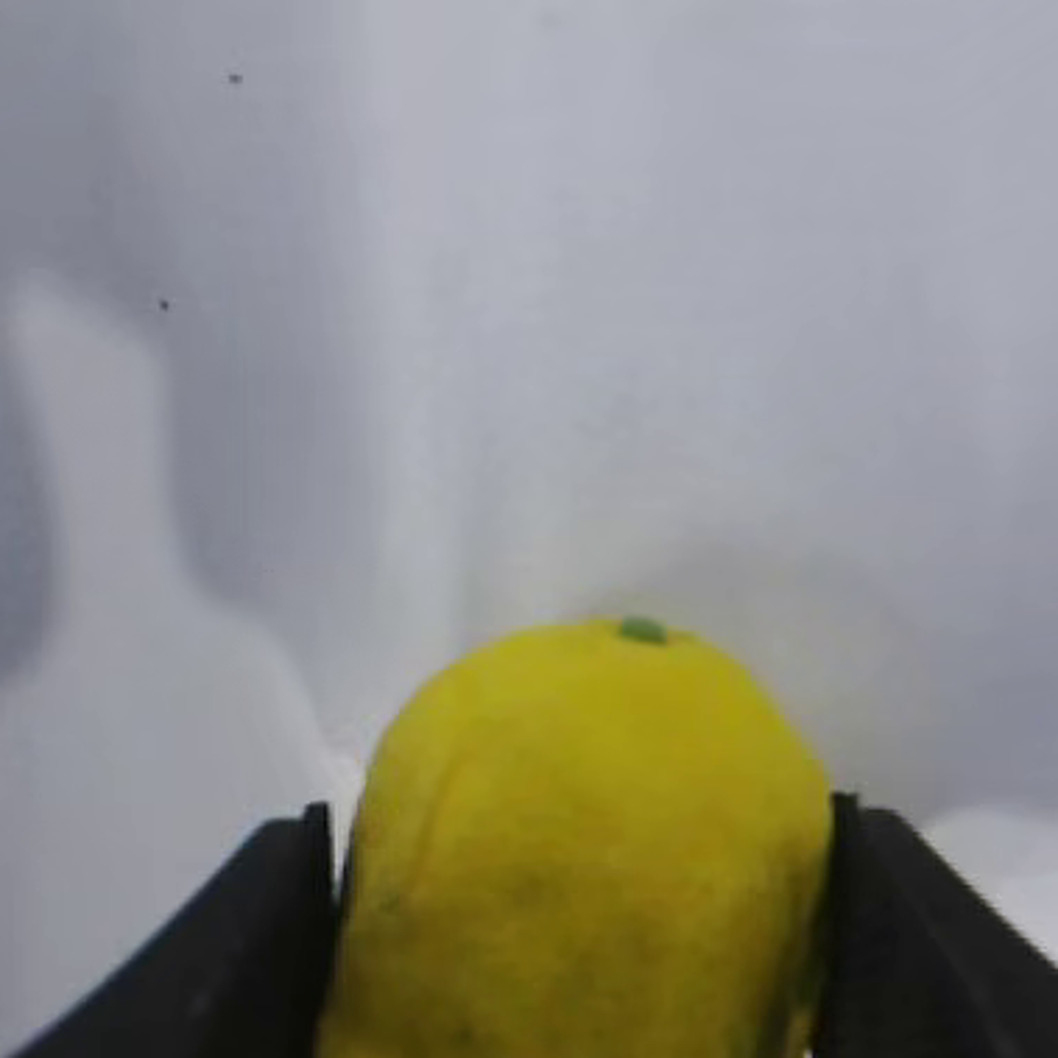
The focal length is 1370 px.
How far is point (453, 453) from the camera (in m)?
0.15
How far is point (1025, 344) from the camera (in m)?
0.13
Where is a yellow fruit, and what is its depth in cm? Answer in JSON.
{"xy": [568, 1017], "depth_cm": 10.1}
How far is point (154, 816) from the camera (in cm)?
16.5
